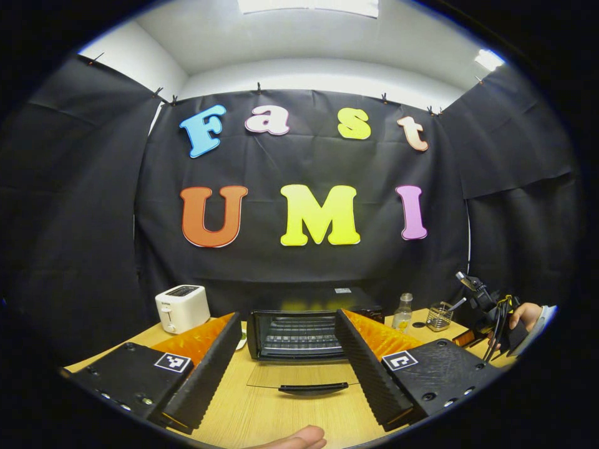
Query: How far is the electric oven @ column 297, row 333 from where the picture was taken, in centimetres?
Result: 52.6
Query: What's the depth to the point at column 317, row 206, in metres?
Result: 0.838
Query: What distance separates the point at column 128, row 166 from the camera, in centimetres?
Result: 59.0
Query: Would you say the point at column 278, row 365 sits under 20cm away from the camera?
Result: no
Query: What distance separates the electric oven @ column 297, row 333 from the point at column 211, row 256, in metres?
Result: 0.488
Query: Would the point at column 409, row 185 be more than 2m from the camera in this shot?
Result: no
